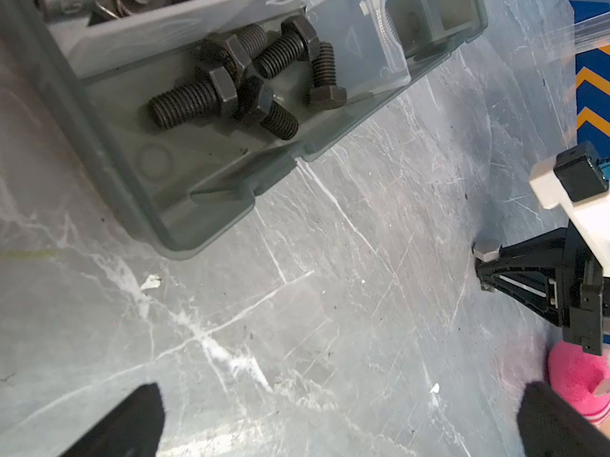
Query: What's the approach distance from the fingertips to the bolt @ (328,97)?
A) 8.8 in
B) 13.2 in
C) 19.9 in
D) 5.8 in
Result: D) 5.8 in
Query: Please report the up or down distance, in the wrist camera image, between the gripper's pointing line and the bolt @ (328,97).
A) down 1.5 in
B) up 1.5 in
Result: B) up 1.5 in
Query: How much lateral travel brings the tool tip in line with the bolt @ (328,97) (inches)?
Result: Left 0.2 in.
